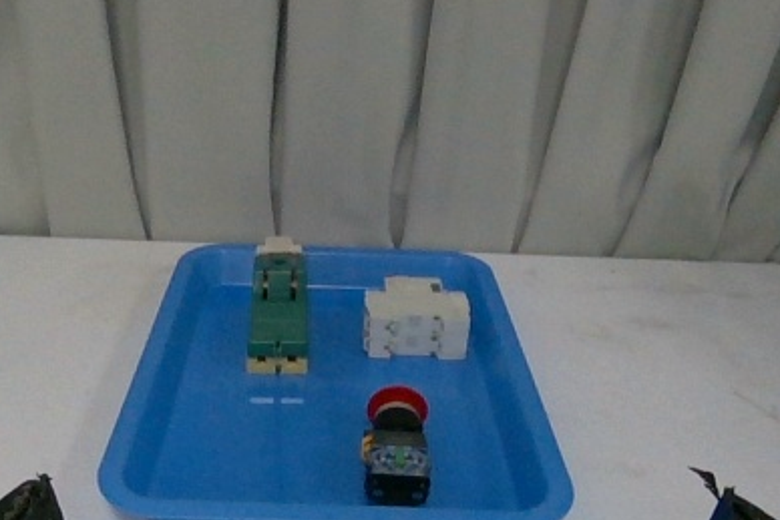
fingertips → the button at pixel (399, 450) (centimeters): 36.6
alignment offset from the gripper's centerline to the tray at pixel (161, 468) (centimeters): left by 9.2, then down by 25.4
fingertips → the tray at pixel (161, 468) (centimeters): 40.4
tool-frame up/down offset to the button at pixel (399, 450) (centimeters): down by 22.6
